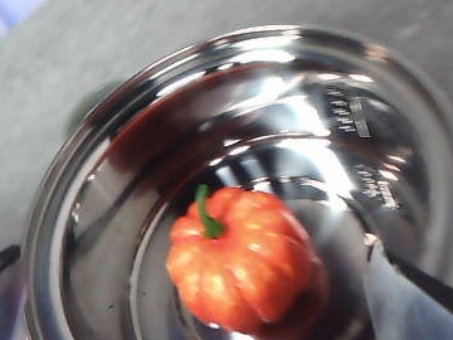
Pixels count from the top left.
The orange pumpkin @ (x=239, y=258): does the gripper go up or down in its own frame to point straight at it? down
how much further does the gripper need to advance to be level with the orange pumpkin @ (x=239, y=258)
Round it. 0.14 metres
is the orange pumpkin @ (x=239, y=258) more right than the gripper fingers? yes
